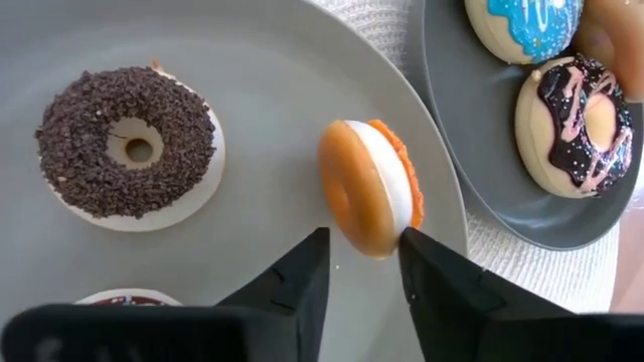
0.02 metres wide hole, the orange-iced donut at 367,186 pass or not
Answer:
No
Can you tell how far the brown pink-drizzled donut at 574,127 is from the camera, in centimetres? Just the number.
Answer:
17.2
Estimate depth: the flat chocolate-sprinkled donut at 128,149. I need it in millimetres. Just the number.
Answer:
94
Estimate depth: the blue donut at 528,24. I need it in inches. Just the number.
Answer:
6.4
